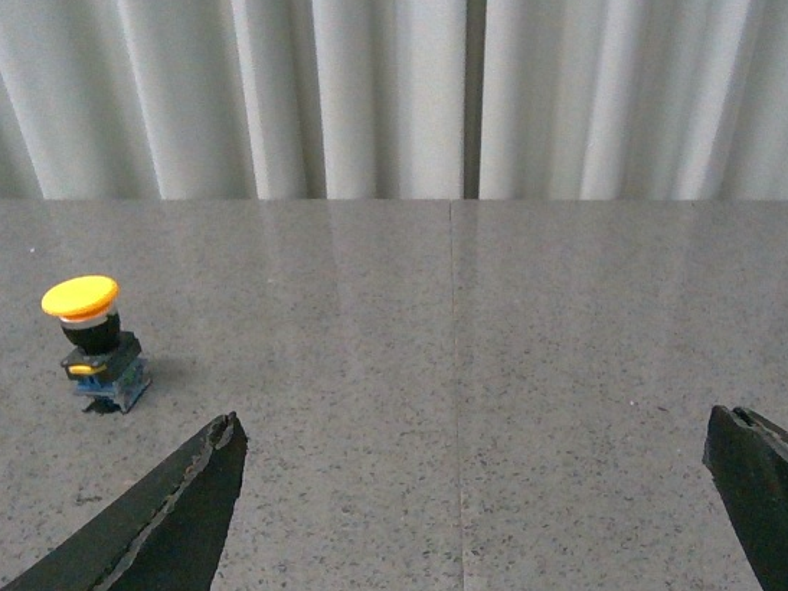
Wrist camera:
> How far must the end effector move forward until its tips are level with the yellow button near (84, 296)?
0.203 meters
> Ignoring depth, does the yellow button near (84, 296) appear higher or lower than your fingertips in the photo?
higher
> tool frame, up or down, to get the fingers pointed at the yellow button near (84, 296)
down
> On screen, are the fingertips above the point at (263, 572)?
yes
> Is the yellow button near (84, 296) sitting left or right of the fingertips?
left
